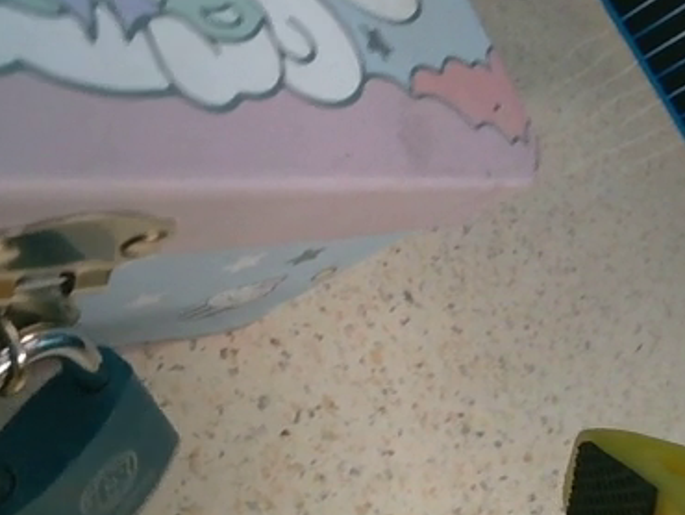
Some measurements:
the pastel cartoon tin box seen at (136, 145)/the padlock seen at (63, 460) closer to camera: The pastel cartoon tin box
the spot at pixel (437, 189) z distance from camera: 0.097 meters
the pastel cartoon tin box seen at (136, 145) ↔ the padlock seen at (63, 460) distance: 0.043 meters
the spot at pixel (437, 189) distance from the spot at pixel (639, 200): 0.330 meters
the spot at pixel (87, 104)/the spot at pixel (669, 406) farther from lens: The spot at pixel (669, 406)
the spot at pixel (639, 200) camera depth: 0.394 meters
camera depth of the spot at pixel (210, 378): 0.149 meters
